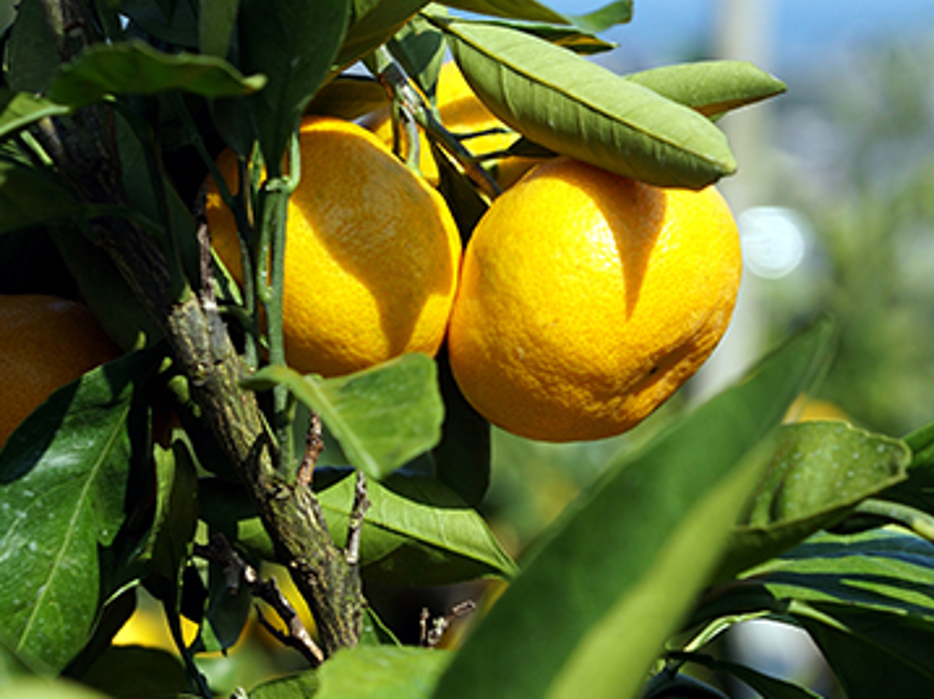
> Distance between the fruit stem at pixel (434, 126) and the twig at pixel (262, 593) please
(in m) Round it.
0.12 m
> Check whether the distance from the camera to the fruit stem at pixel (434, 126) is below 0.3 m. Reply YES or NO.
NO
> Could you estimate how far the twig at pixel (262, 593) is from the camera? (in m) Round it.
0.41 m
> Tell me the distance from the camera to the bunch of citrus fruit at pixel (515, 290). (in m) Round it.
0.42 m
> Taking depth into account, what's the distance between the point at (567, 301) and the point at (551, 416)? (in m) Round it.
0.03 m
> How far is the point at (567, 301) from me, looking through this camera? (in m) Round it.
0.42 m
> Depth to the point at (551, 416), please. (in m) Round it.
0.43 m
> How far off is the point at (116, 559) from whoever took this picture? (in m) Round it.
0.40 m
